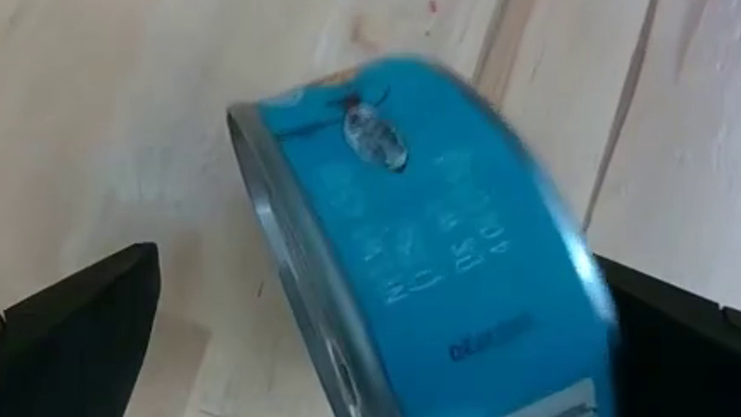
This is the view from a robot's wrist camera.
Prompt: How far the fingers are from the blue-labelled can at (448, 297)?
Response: The gap is 4.5 cm.

